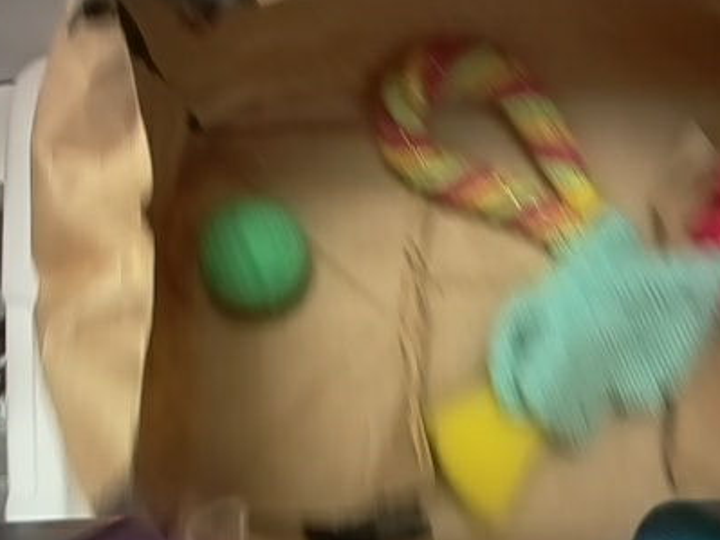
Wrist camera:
Operator: Which way does the blue cloth at (600, 342) need to move, left or right, to be horizontally centred in the photo?
Robot: Left.
Operator: Quick one: the green ball at (255, 246) narrower than 1.6 centimeters?
Robot: No.
Operator: Using the green ball at (255, 246) as the anchor, say whether the blue cloth at (600, 342) is right or left of it in the image.
Robot: Right.
Operator: Looking at the frame, which way is the blue cloth at (600, 342) from the green ball at (255, 246), up or down?
Robot: Down.
